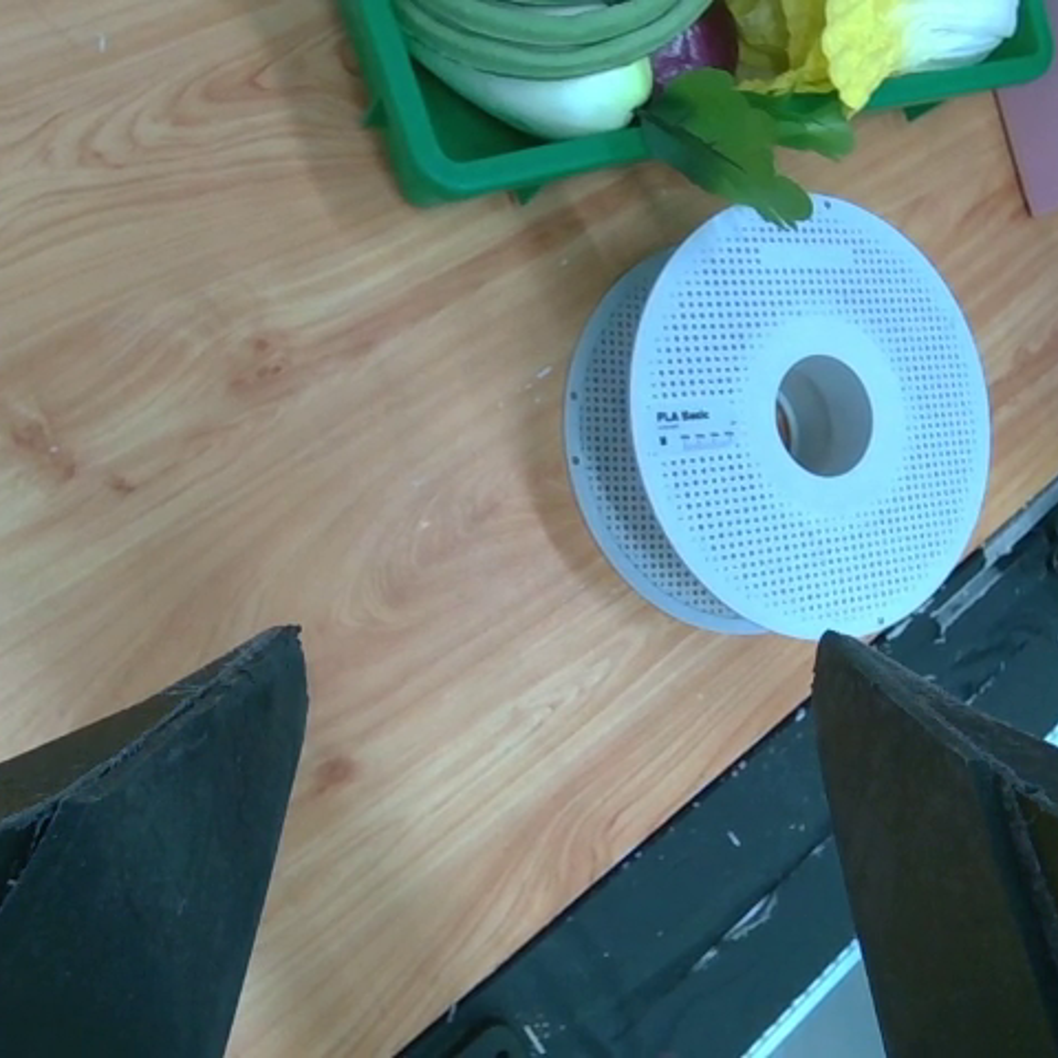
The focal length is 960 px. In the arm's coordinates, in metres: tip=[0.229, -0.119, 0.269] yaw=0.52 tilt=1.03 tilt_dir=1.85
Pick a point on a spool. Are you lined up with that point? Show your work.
Spool: at (739, 497)
Where the gripper would land if lowered straight down: (311, 631)
Offset right in the image ≈ 0.165 m
Offset up in the image ≈ 0.059 m
Image right, in the arm's axes = (cos(yaw), sin(yaw)) = (cos(0.52), sin(0.52)) = (0.868, 0.497)
Image up, in the arm's axes = (-sin(yaw), cos(yaw)) = (-0.497, 0.868)
Move = offset right * image right + offset up * image up = 0.165 * (0.868, 0.497) + 0.059 * (-0.497, 0.868) = (0.114, 0.133) m
Goal = tip + move = (0.229, -0.119) + (0.114, 0.133) = (0.343, 0.014) m
Length of the move = sqrt(0.114^2 + 0.133^2) = 0.175 m
Lined up (within 0.02 m)? 0.175 >= 0.02, so no
